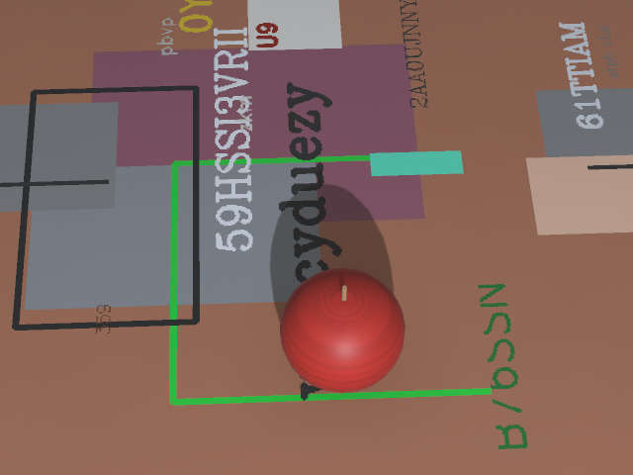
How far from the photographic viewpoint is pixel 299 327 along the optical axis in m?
0.759

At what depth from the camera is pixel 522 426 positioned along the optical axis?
78.4 cm

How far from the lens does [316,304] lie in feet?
2.486

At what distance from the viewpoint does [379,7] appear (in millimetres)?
950

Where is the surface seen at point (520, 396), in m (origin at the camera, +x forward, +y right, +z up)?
(0.794, 0.105, -0.082)

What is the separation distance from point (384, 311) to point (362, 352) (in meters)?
0.024

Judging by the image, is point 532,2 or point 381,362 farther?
point 532,2

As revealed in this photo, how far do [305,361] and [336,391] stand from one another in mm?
25

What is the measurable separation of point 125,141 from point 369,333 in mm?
217

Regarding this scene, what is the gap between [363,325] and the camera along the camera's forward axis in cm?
75.3

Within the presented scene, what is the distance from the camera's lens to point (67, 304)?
0.823m

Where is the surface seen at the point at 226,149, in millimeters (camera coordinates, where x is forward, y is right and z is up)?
(884, -52, 50)

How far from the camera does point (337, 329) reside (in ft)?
2.463

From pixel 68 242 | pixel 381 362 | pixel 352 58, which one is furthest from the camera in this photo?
pixel 352 58

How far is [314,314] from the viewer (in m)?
0.756

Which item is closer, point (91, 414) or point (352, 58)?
point (91, 414)

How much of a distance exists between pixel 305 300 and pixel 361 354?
0.039 metres

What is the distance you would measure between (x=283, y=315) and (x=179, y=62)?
8.49 inches

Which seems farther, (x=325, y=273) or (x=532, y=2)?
(x=532, y=2)

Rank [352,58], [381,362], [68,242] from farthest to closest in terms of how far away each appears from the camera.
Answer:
[352,58] → [68,242] → [381,362]

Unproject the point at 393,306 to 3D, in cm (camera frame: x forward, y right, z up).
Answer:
(76.7, 3.8, -3.4)

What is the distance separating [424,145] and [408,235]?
0.064 metres

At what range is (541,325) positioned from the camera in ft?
2.686
